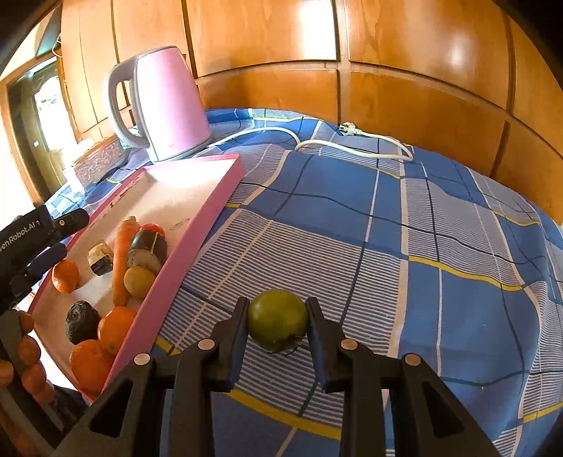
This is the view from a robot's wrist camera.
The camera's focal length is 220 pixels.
- Calculate the distance from the surface at [320, 339] to the surface at [191, 146]. (in mm)
- 405 mm
- Calculate the distance from the surface at [397, 317] to the surface at [345, 143]. (in mm)
- 311 mm
- Calculate the distance from the surface at [208, 153] to the surface at [279, 311]. (in mm)
- 359 mm
- Quick one: depth of the surface at [320, 339]? (in mm)
- 85 mm
- What's the z-distance of the surface at [345, 143] from the camera? (in mm)
- 340 mm
- Which is closer to where the photo was taken from, the surface at [279, 311] or the surface at [280, 86]?
- The surface at [279, 311]
- Relative to the camera, is the surface at [191, 146] farther off than the surface at [397, 317]? True or false?
- True
